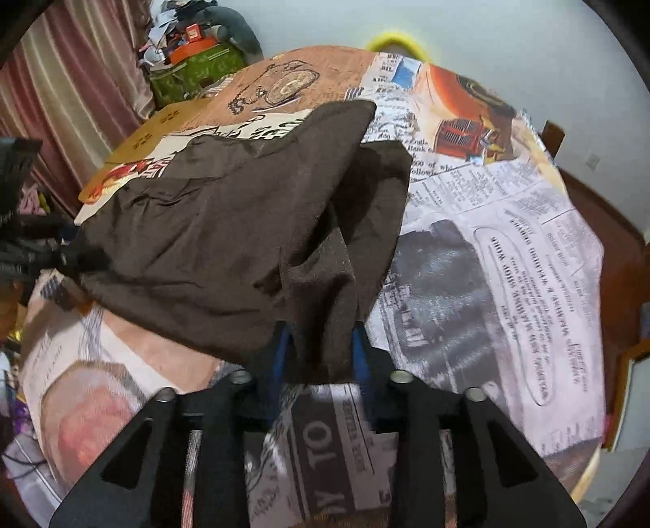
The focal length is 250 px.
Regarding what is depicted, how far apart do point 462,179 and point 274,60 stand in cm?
65.5

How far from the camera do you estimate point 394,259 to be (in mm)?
165

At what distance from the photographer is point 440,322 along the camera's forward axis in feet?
0.455

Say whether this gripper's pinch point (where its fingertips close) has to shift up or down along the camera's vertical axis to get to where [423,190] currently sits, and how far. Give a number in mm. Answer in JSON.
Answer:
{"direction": "up", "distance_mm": 104}

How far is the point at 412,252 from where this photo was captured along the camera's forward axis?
163mm

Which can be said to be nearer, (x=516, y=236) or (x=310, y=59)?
(x=516, y=236)

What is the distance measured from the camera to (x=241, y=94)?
49.6cm

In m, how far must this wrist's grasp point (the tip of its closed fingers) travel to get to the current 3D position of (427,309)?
0.071

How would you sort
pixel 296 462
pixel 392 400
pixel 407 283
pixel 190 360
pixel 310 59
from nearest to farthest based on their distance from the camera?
pixel 392 400 → pixel 296 462 → pixel 190 360 → pixel 407 283 → pixel 310 59

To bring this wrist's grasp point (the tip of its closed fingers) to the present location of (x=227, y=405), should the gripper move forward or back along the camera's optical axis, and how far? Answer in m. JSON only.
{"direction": "back", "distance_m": 0.066}

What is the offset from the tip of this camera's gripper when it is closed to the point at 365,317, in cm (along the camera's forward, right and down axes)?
(2.5, 2.9, -0.7)

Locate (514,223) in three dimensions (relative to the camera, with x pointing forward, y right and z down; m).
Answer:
(0.145, 0.150, -0.035)

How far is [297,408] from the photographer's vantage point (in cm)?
13.2

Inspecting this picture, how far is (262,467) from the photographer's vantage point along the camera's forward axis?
10.8 centimetres

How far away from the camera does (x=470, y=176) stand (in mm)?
187

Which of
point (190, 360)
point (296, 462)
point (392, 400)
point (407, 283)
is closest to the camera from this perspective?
point (392, 400)

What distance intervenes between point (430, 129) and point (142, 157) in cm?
68.7

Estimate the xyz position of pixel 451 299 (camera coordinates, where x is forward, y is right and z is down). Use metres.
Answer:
(0.141, 0.085, 0.018)

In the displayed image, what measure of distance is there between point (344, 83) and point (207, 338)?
52.1cm

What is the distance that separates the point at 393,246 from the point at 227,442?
0.496ft

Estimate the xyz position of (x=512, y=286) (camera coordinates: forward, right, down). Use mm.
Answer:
(127, 128, 11)

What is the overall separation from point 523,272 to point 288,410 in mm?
177

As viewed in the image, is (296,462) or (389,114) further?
(389,114)

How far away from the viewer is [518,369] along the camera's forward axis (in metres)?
0.106

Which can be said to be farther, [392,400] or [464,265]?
[464,265]

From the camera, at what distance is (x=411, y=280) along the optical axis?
0.156 meters

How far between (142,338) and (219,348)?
6.0 cm
